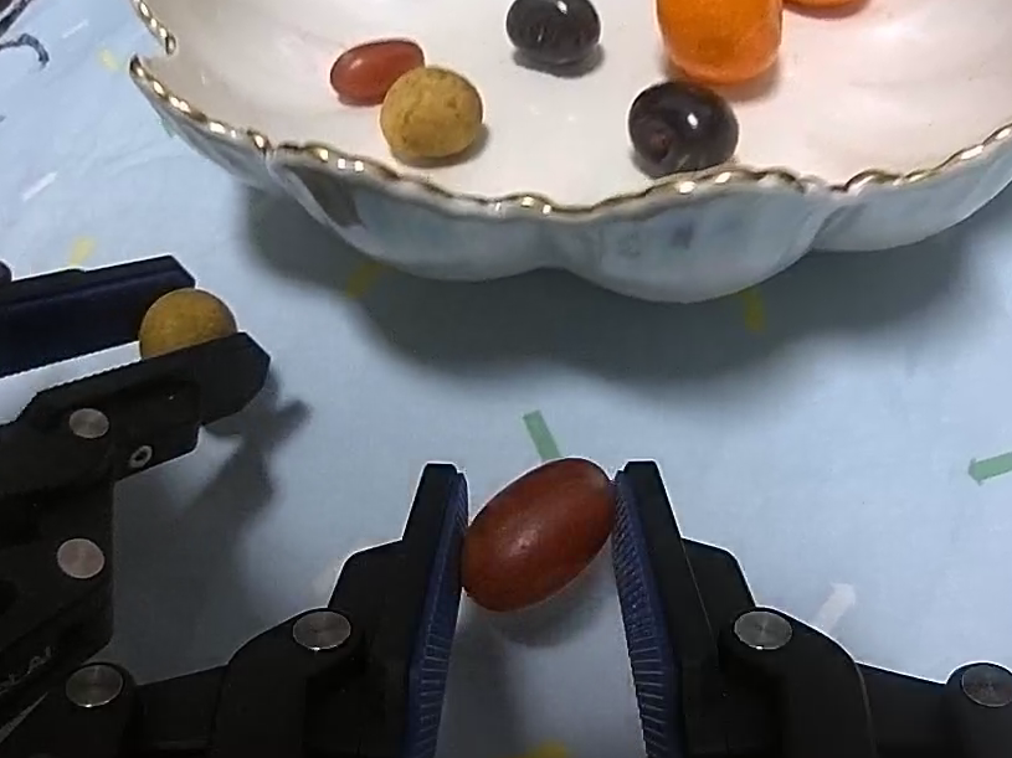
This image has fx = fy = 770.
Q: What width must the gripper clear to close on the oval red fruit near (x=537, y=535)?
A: around 18 mm
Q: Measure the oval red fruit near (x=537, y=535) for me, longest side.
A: around 29 mm
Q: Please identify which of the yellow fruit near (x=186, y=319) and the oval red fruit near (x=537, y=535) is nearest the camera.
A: the oval red fruit
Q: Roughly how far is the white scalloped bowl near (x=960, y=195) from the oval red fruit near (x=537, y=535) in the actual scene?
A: around 100 mm
